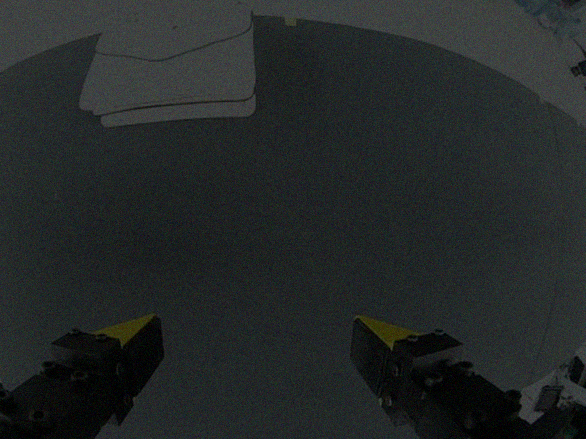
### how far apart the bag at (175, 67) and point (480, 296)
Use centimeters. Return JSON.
{"answer_cm": 52.5}

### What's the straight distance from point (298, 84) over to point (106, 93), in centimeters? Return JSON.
{"answer_cm": 22.8}

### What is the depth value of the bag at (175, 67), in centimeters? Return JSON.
{"answer_cm": 23.7}

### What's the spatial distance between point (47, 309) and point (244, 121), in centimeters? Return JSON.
{"answer_cm": 40.2}

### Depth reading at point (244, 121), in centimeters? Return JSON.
{"answer_cm": 31.3}

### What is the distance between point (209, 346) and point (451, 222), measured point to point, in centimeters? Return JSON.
{"answer_cm": 36.8}

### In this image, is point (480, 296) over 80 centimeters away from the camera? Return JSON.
{"answer": false}

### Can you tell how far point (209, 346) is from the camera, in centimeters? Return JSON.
{"answer_cm": 31.2}

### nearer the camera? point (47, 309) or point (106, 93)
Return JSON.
{"answer": "point (106, 93)"}

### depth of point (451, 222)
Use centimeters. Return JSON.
{"answer_cm": 35.1}

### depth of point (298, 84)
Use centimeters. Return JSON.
{"answer_cm": 32.1}

